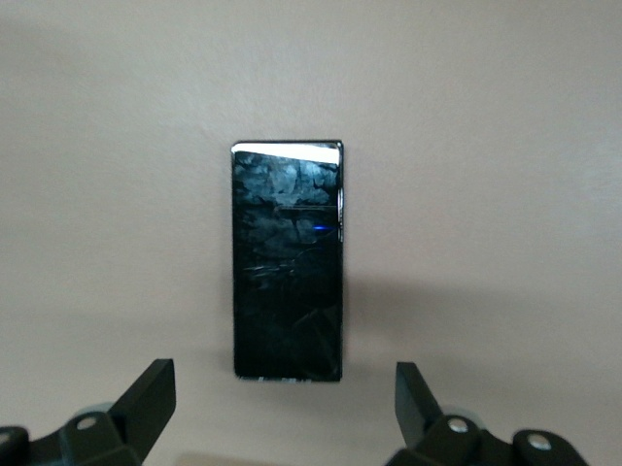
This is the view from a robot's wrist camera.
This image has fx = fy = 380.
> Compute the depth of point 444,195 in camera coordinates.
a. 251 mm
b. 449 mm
a
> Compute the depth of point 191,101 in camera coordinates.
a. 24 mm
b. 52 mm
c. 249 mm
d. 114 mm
c
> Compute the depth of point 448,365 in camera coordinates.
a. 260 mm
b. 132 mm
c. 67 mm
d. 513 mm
a
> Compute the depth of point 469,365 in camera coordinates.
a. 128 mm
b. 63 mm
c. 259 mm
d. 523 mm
c
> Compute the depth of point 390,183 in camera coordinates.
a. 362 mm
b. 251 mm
b
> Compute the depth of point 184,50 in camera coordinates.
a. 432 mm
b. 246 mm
b
